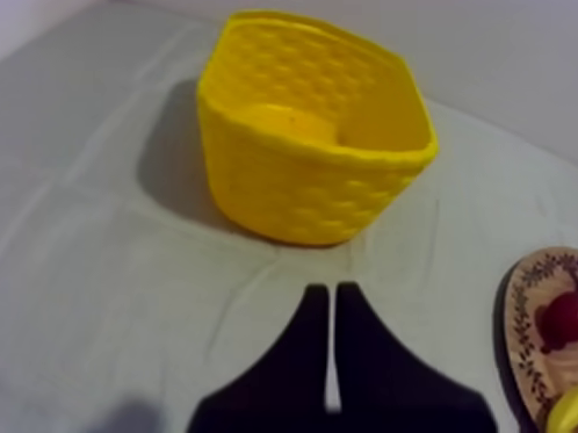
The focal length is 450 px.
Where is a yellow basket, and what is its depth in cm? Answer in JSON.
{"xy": [324, 125], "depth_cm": 52.7}
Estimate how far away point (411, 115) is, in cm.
39.6
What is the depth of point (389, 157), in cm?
31.7
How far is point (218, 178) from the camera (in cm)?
34.6
